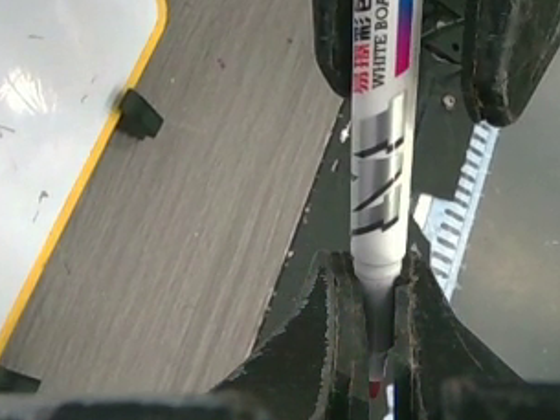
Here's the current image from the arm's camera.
Q1. Tell me the distance between the camera and pixel 518,371.
(A) 525 millimetres
(B) 289 millimetres
(C) 954 millimetres
(D) 159 millimetres
A1. (A)

Q2. Which object lies further away from the lens, pixel 311,70 or pixel 421,347?
(A) pixel 421,347
(B) pixel 311,70
A2. (B)

Q3. Pixel 511,250 is less than 200 millimetres from camera, true?
(A) No
(B) Yes
A3. (A)

Q4. Could you check which is nearer to the camera, pixel 35,241 or pixel 445,343?
(A) pixel 35,241
(B) pixel 445,343
A4. (B)

